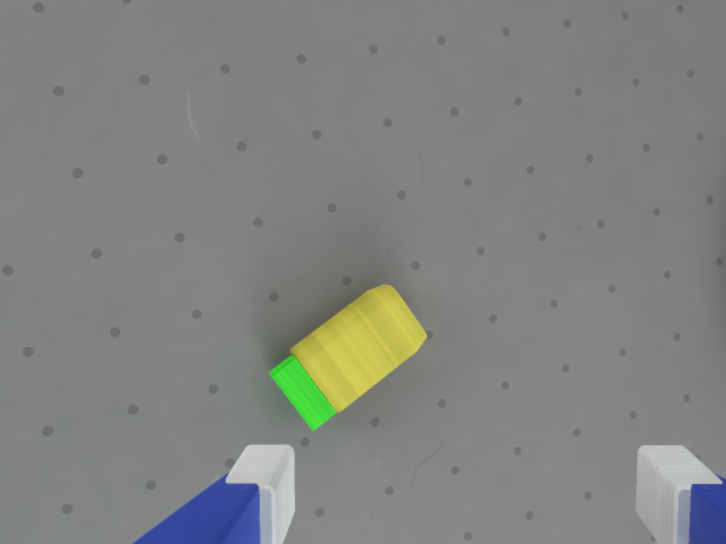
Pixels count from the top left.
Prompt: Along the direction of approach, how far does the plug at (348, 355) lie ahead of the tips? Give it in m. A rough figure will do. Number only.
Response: 0.12

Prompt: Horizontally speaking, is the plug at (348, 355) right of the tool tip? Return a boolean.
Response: false

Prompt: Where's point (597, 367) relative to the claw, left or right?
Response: right

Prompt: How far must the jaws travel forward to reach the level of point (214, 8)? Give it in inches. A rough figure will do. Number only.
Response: 5

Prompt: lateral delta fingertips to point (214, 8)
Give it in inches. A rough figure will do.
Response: 3 left

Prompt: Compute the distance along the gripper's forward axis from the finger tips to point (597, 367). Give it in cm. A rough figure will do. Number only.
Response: 17

